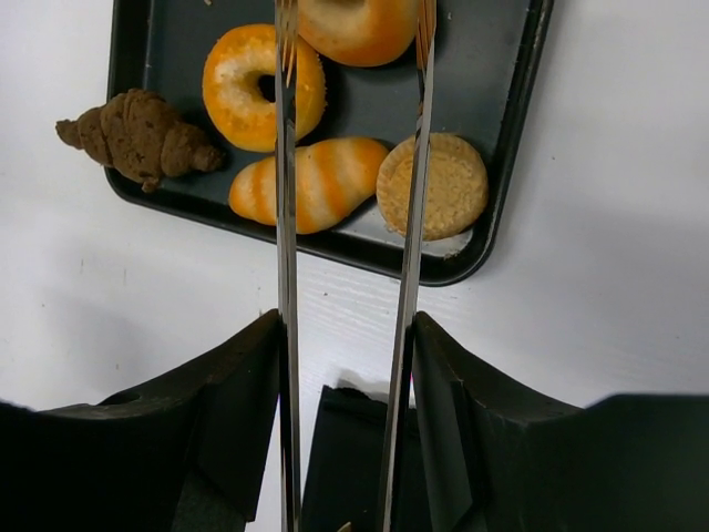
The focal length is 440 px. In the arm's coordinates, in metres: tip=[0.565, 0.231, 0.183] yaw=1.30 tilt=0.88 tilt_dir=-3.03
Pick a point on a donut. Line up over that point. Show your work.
Donut: at (242, 55)
Going straight down, the gripper lands at: (445, 278)
Gap right in the image ≈ -0.138 m
Gap up in the image ≈ 0.149 m
Image right, in the arm's axes = (cos(yaw), sin(yaw)) = (cos(1.30), sin(1.30)) = (0.267, 0.964)
Image up, in the arm's axes = (-sin(yaw), cos(yaw)) = (-0.964, 0.267)
Move = gap right * image right + gap up * image up = -0.138 * (0.267, 0.964) + 0.149 * (-0.964, 0.267) = (-0.180, -0.093) m
Goal = tip + move = (0.565, 0.231) + (-0.180, -0.093) = (0.385, 0.138) m
Distance to move = sqrt((-0.180)^2 + (-0.093)^2) = 0.203 m
Lined up to begin with (within 0.02 m)? 0.203 >= 0.02, so no
